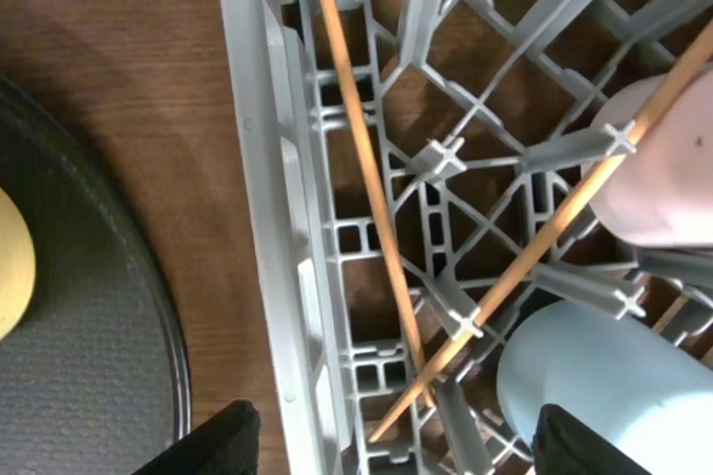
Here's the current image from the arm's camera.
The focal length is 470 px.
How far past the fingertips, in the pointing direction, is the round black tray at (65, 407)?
10.9 centimetres
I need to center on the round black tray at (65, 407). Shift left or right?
left
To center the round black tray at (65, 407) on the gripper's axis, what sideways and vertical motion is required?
left 16.9 centimetres and down 9.7 centimetres
